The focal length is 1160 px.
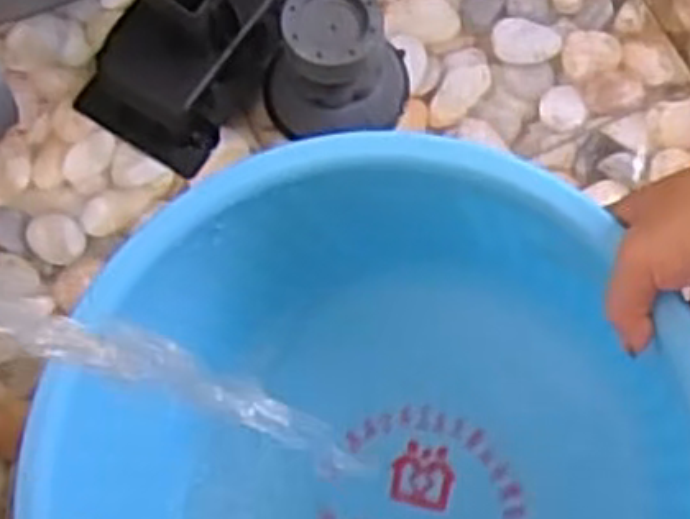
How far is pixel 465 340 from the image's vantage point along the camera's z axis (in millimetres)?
688

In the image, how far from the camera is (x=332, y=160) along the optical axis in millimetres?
577

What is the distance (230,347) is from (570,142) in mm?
294

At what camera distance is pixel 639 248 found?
1.599ft

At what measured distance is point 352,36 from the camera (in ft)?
2.474

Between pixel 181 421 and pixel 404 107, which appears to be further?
pixel 404 107

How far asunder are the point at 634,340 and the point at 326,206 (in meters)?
0.179

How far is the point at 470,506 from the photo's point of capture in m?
0.670

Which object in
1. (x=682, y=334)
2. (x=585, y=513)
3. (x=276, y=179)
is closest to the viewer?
(x=682, y=334)

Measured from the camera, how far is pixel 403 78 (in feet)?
2.763

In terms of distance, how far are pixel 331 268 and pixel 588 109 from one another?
10.42 inches

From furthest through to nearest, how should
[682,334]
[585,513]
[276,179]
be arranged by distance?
[585,513], [276,179], [682,334]

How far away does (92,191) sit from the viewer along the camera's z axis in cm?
81.6

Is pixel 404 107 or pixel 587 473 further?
pixel 404 107

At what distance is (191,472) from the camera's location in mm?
688

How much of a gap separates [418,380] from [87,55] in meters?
0.352

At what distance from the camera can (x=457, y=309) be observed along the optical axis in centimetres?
68.7

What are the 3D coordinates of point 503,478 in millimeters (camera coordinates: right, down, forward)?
(90, 124, 665)

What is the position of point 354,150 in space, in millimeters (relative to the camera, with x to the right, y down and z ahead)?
(4, -54, 573)

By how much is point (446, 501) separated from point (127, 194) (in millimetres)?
312

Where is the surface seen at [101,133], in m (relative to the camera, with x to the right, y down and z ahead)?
(-0.174, -0.090, 0.827)

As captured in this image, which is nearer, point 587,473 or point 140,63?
point 587,473

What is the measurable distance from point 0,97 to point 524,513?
436 mm
